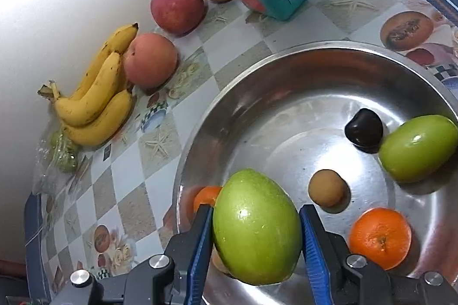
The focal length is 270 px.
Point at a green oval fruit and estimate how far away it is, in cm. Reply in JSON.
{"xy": [256, 225], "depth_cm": 9.5}
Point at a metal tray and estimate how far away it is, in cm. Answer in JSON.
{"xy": [278, 122], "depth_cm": 22.1}
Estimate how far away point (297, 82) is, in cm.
20.9
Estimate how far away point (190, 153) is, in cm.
22.3
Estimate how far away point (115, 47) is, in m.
0.319
